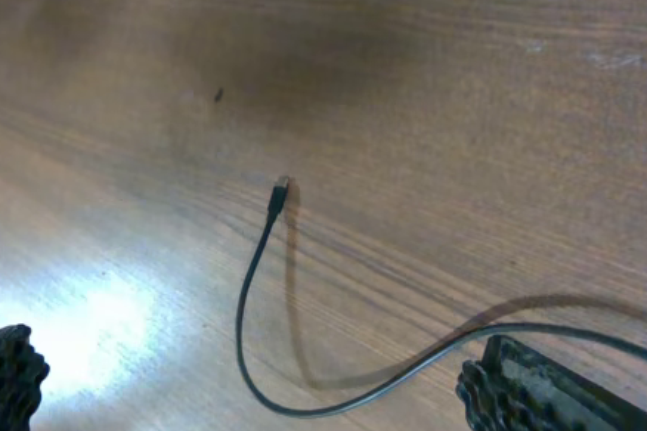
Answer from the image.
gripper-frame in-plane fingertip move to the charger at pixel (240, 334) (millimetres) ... 15 left; 166 down
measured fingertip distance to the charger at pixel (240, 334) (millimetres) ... 252
